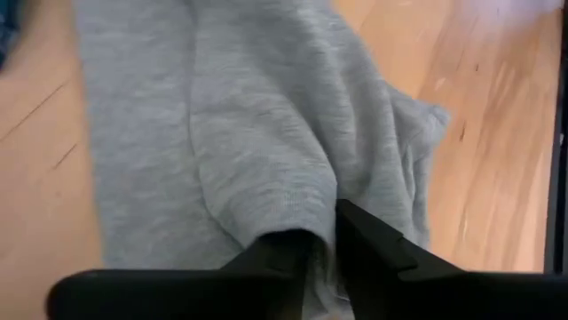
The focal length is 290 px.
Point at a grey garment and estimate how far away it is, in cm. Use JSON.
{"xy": [253, 124], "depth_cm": 11.2}
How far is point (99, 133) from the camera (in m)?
0.097
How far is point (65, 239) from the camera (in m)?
0.087
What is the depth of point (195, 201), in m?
0.101
